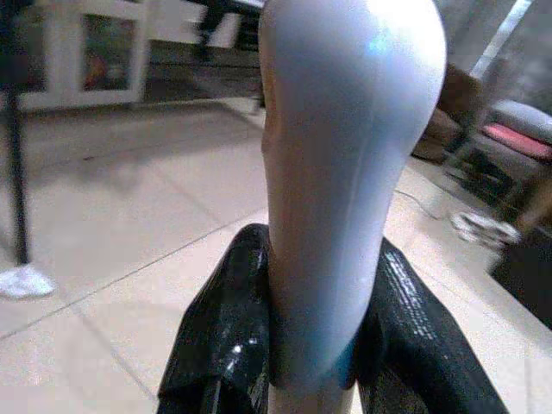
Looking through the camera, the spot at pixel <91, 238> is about 0.90m away.
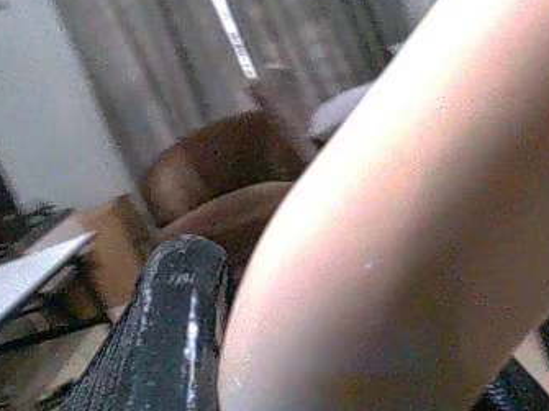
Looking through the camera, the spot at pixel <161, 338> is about 0.07m away.
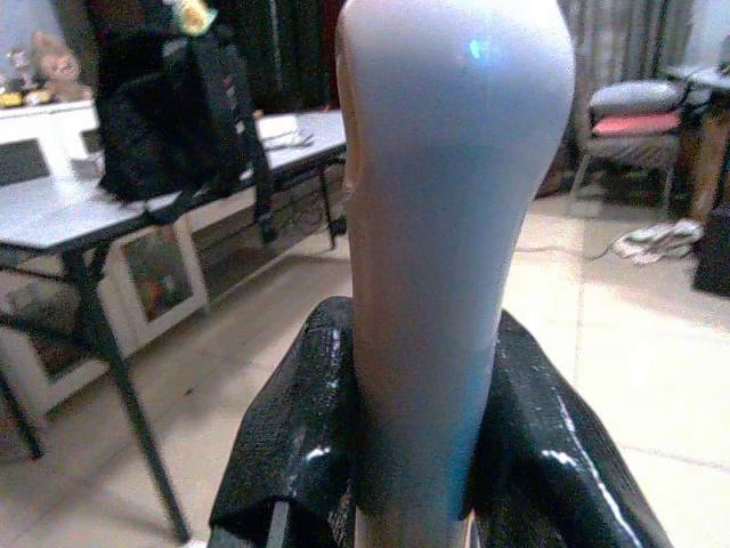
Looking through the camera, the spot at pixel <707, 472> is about 0.90m away.
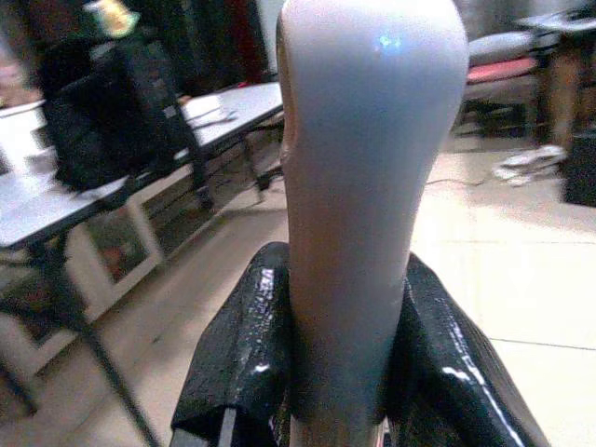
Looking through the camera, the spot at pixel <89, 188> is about 0.69m away.
